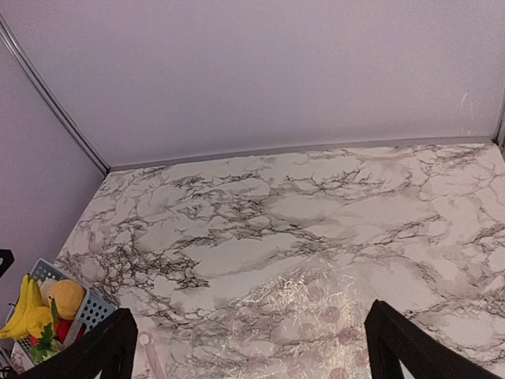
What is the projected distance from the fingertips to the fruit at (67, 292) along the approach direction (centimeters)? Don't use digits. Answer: twenty centimetres
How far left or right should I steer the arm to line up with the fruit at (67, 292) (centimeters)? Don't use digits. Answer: thirty-one centimetres to the left
